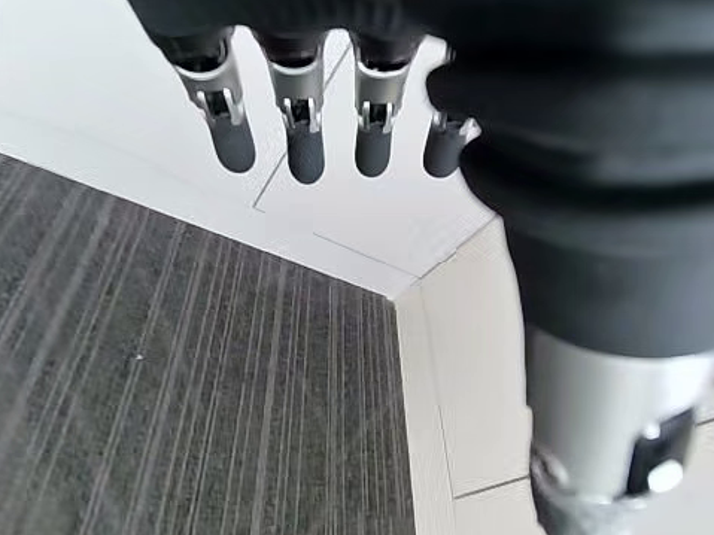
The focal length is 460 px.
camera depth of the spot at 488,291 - 0.80 meters
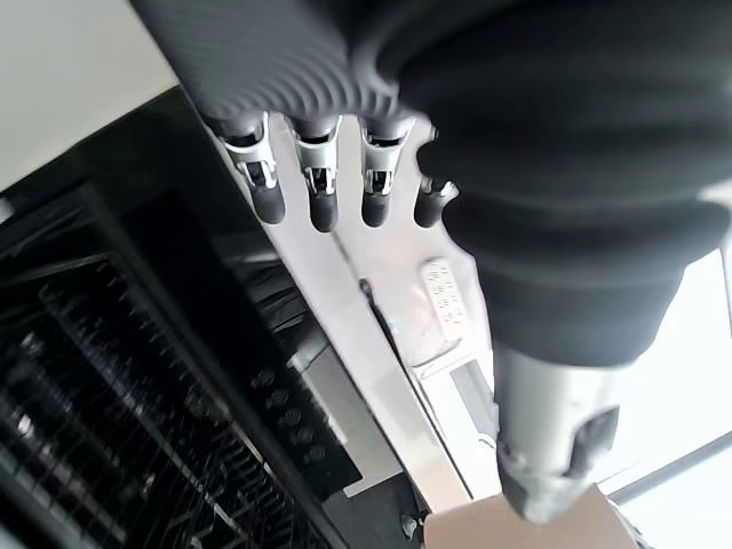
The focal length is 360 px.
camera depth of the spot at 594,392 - 0.06 meters
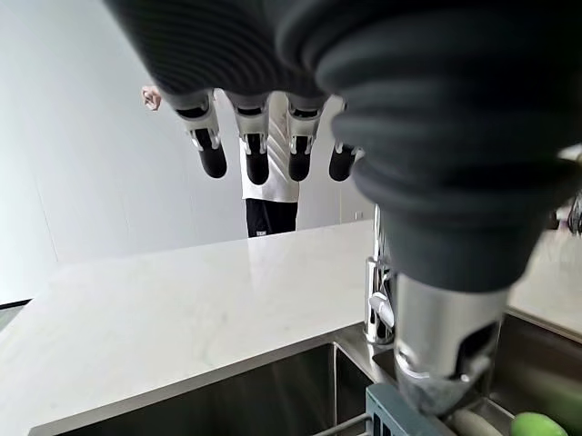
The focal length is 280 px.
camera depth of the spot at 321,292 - 0.64 meters
